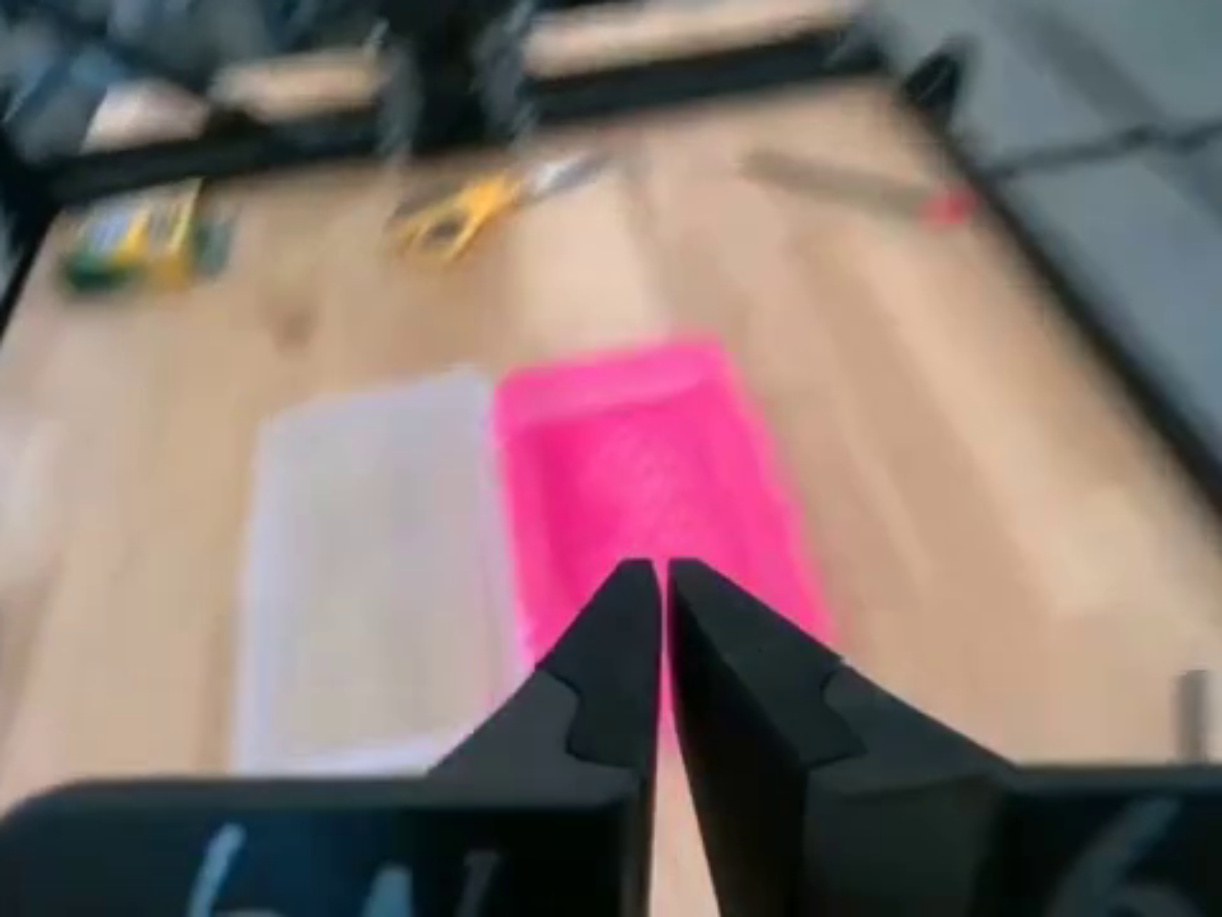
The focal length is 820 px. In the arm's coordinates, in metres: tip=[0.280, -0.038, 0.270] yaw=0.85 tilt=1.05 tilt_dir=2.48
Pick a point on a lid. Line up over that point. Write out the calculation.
Lid: at (375, 574)
Where the gripper would land: below the picture
Offset right in the picture ≈ -0.157 m
Offset up in the picture ≈ 0.175 m
Picture right, in the arm's axes = (cos(yaw), sin(yaw)) = (cos(0.85), sin(0.85)) = (0.660, 0.751)
Picture up, in the arm's axes = (-sin(yaw), cos(yaw)) = (-0.751, 0.660)
Move = offset right × picture right + offset up × picture up = -0.157 × (0.660, 0.751) + 0.175 × (-0.751, 0.660) = (-0.235, -0.002) m
Target = tip + move = (0.280, -0.038) + (-0.235, -0.002) = (0.045, -0.040) m
Length of the move = √((-0.235)² + (-0.002)²) = 0.235 m
Lined up already (within 0.02 m)? 0.235 ≥ 0.02, so no
